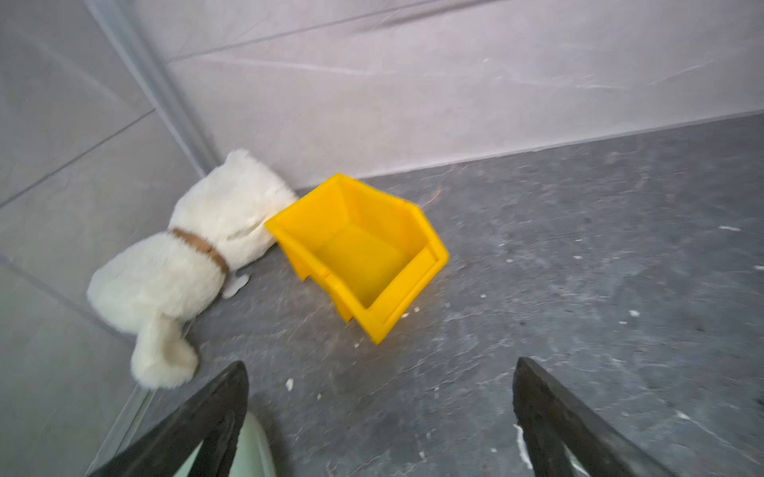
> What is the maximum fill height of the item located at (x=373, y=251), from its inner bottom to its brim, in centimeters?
7.3
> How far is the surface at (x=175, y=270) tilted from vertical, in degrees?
42
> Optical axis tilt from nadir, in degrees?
47
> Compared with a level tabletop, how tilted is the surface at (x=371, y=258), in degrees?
1
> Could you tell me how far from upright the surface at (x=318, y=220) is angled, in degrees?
4
